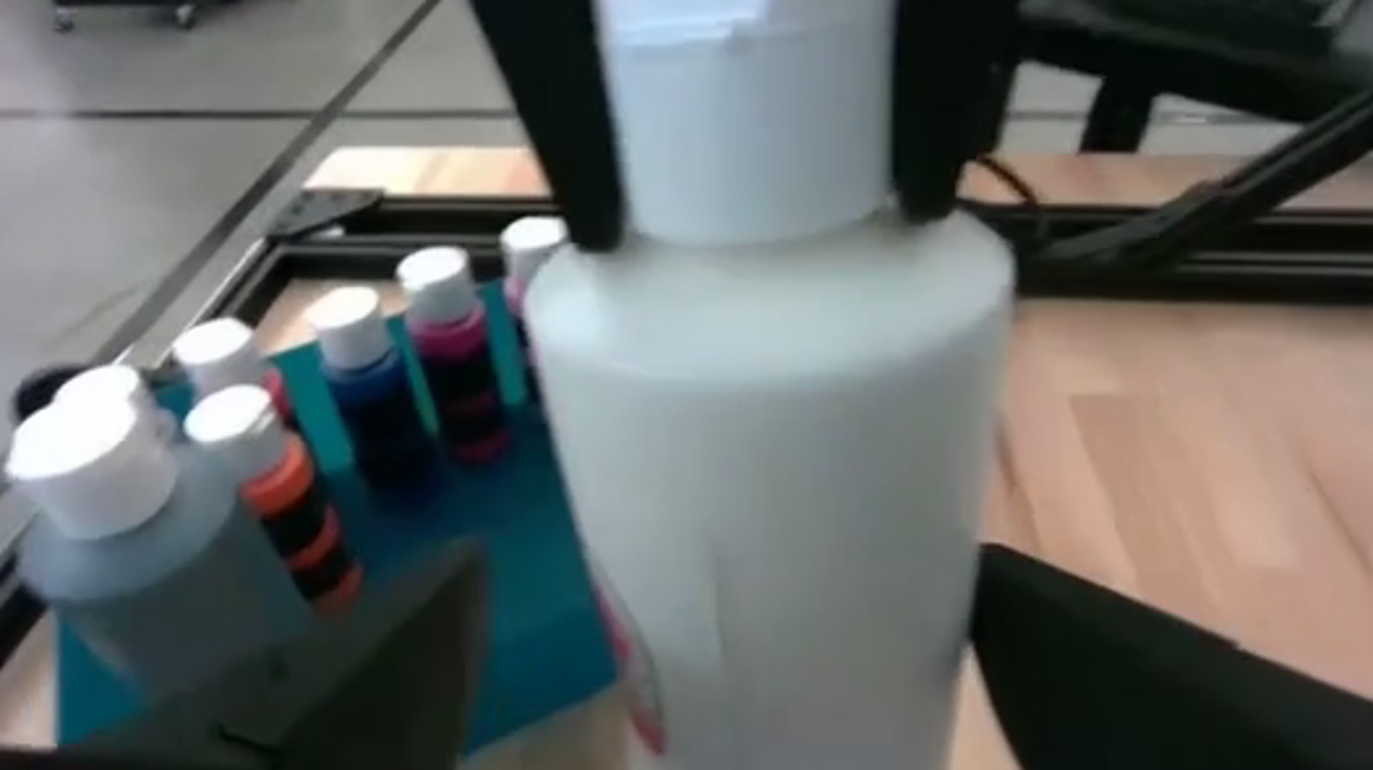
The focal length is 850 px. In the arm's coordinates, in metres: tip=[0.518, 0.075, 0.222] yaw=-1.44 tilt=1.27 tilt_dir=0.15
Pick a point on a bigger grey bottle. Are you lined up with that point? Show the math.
Bigger grey bottle: at (134, 539)
Where the gripper would land if it went straight down: (727, 575)
Gap right in the image ≈ -0.131 m
Gap up in the image ≈ 0.063 m
Image right, in the arm's axes = (cos(yaw), sin(yaw)) = (cos(-1.44), sin(-1.44)) = (0.130, -0.991)
Image up, in the arm's axes = (-sin(yaw), cos(yaw)) = (0.991, 0.130)
Move = gap right · image right + gap up · image up = -0.131 · (0.130, -0.991) + 0.063 · (0.991, 0.130) = (0.045, 0.138) m
Goal = tip + move = (0.518, 0.075) + (0.045, 0.138) = (0.563, 0.213) m
Length of the move = √(0.045² + 0.138²) = 0.145 m
Lined up (within 0.02 m)? 0.145 ≥ 0.02, so no
